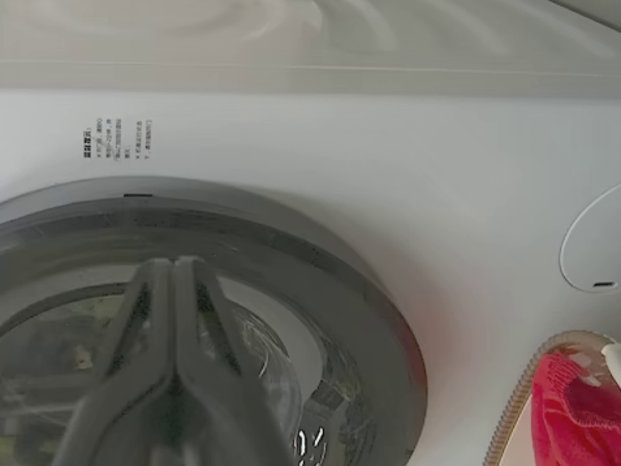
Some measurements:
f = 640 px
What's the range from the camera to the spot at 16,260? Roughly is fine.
37cm

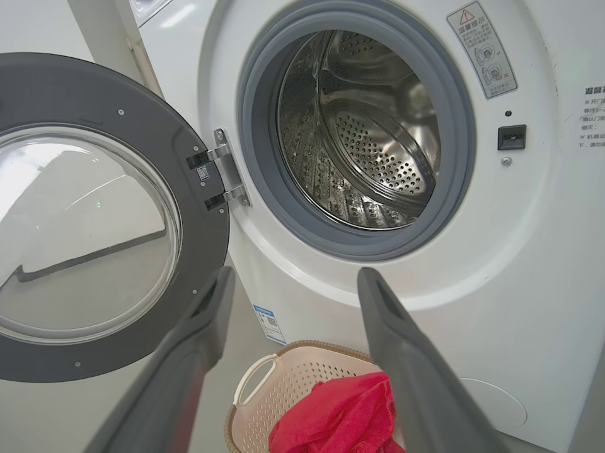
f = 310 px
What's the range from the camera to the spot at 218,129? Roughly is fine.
47cm

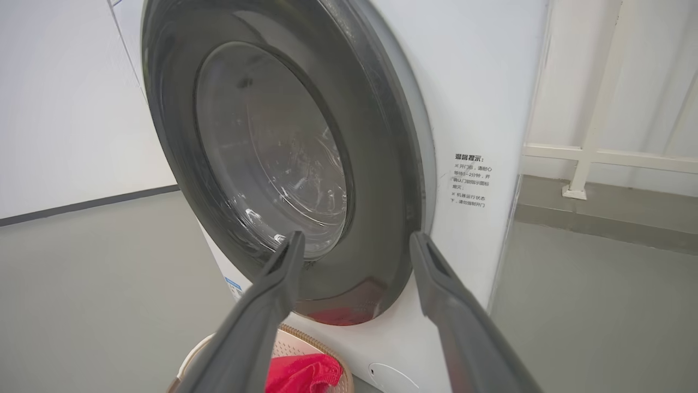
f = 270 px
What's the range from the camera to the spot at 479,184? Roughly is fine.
21cm

